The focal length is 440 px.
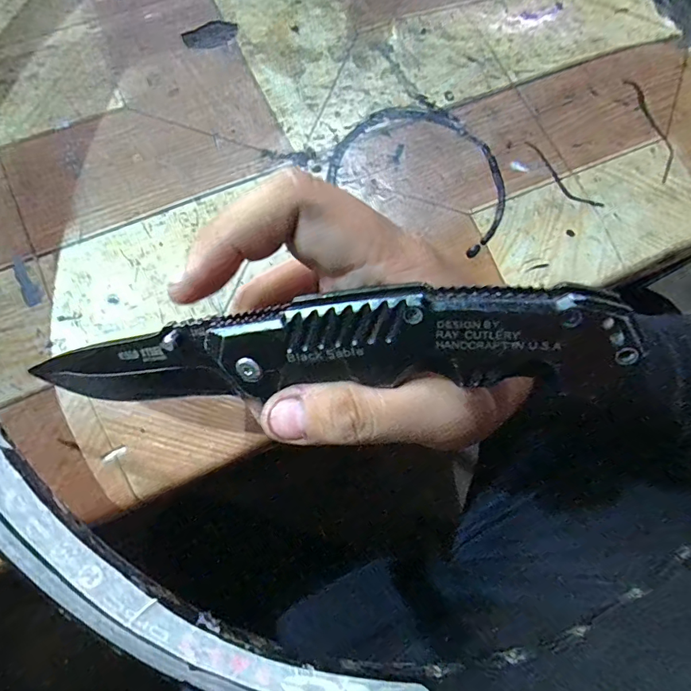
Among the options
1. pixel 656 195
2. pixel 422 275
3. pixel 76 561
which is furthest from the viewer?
pixel 656 195

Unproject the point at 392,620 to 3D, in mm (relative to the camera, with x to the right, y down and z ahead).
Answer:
(40, 234, 378)

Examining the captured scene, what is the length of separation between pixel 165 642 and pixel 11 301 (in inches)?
6.38

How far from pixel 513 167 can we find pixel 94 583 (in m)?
0.272

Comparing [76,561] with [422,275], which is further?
[422,275]

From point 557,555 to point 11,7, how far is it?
1.632ft

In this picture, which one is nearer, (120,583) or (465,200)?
(120,583)

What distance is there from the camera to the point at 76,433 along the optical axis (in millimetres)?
193

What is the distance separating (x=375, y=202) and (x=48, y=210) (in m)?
0.159

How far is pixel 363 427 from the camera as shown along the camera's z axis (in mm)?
123

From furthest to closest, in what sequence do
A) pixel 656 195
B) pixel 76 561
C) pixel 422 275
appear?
1. pixel 656 195
2. pixel 422 275
3. pixel 76 561

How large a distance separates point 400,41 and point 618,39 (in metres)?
0.133

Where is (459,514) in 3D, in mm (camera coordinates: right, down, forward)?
(96, 143, 375)

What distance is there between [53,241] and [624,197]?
292 mm

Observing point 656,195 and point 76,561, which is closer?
point 76,561

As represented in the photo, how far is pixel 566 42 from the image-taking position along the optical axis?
0.266 metres

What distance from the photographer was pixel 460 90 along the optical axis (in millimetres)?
249

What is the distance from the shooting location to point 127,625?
0.170 m

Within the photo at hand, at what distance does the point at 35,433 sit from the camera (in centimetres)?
19.1

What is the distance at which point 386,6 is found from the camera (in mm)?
260

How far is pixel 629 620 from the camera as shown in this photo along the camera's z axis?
12.15 inches

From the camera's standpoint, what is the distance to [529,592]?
0.347 meters

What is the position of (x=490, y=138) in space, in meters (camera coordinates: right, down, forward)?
(0.079, -0.113, 0.242)
